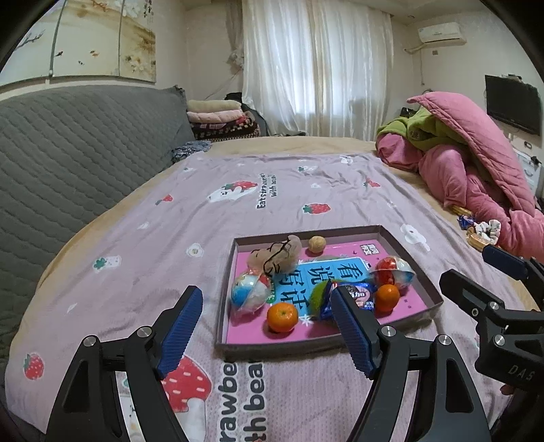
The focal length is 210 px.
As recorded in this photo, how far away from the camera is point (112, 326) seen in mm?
235

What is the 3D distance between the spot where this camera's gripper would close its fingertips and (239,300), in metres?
0.14

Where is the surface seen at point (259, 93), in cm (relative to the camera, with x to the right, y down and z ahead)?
(-11.6, -177.3, 223.8)

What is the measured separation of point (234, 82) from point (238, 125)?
1.08 meters

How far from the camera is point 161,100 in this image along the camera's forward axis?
1.12 meters

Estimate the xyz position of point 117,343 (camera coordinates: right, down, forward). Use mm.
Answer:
(-64, 47, 62)

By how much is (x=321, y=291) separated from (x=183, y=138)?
160.1cm

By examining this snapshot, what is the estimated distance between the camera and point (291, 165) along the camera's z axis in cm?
82.6

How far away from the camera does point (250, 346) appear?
204mm

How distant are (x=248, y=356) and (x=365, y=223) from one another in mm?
397

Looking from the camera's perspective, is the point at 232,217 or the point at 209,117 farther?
the point at 209,117

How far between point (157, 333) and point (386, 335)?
3.70 inches

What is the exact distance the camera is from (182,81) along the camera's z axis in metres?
1.82

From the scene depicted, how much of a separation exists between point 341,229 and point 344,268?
0.305ft

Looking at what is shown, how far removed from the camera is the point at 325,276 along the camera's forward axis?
0.33 meters

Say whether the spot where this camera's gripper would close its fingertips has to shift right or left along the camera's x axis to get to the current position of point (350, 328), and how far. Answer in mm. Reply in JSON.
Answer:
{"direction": "right", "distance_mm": 37}

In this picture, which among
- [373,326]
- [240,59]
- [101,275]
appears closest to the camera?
[373,326]

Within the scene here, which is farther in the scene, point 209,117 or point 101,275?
point 209,117

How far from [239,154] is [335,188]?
27.42 inches

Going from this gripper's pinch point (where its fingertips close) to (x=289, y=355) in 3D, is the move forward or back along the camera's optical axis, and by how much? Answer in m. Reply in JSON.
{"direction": "forward", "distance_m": 0.089}

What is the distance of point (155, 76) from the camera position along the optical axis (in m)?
1.26

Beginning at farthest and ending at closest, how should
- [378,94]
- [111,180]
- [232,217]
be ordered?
[378,94] > [111,180] > [232,217]

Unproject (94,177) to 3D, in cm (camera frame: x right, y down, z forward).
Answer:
(-65.2, -20.7, 56.1)

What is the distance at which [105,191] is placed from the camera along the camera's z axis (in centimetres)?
62.6

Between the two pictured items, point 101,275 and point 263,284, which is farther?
point 101,275

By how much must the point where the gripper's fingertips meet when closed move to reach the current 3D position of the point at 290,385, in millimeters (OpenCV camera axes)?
(24, 133, 55)

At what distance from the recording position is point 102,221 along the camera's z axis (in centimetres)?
53.6
